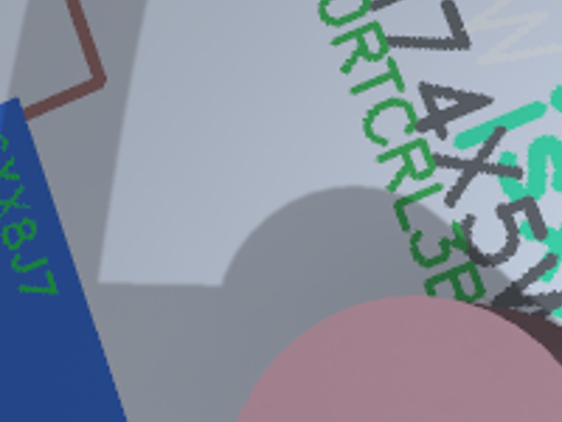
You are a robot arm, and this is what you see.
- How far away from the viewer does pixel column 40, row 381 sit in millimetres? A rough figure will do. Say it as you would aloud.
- two hundred fifteen millimetres
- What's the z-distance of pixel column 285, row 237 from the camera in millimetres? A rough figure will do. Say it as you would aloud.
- two hundred six millimetres
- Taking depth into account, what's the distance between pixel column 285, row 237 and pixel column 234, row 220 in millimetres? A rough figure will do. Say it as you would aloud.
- nine millimetres
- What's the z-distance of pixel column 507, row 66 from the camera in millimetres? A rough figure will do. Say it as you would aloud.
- one hundred ninety-eight millimetres
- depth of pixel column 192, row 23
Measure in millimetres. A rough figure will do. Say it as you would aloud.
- two hundred fourteen millimetres
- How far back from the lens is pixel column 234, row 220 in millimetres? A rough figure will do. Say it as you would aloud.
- two hundred eight millimetres
